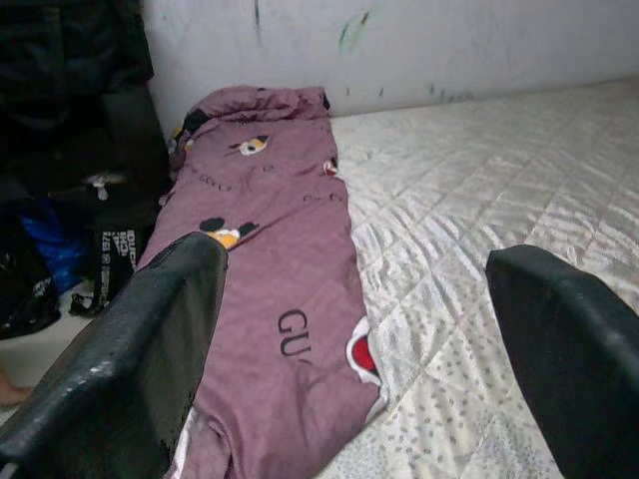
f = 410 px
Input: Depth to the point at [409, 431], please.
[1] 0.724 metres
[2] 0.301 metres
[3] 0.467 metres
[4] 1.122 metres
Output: 3
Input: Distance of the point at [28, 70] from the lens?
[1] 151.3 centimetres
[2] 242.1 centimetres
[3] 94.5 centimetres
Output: 3
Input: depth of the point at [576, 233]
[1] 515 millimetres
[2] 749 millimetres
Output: 2
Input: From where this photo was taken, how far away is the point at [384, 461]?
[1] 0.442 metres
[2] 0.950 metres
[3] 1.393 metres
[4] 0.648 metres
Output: 1
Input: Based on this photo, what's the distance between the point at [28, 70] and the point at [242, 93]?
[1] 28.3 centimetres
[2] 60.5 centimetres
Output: 2
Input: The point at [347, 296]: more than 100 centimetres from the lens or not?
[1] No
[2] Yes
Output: 1
